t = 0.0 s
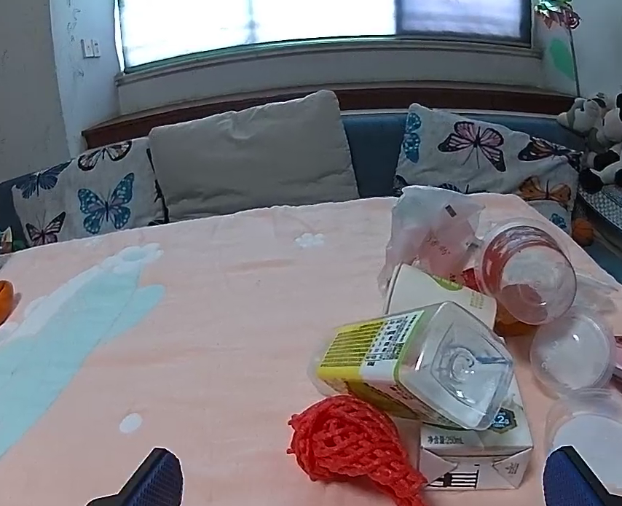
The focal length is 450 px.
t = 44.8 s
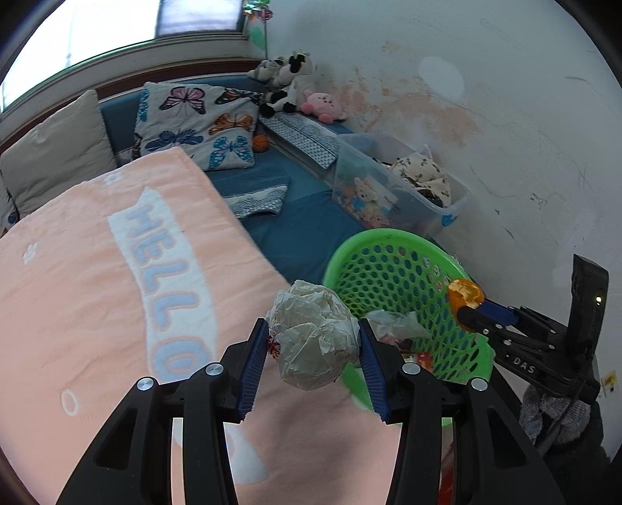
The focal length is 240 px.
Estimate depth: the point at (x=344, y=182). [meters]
0.79 m
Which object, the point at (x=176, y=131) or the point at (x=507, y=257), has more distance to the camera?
the point at (x=176, y=131)
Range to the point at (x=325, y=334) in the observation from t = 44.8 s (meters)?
0.11 m
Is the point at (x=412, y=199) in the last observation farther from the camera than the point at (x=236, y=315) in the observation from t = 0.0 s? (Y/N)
Y
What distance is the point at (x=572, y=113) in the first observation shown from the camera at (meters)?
1.33 m
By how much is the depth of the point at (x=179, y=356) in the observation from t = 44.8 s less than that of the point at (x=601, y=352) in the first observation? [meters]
0.08 m
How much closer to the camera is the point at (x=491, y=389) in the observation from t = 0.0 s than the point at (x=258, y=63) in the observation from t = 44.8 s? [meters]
0.90 m
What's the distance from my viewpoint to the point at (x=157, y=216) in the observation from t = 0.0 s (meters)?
1.38 m
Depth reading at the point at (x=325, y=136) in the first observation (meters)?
1.30 m
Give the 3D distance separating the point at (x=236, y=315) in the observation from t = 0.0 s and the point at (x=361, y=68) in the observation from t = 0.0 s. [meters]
1.81 m
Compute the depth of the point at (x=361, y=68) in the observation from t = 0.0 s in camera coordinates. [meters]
1.97 m
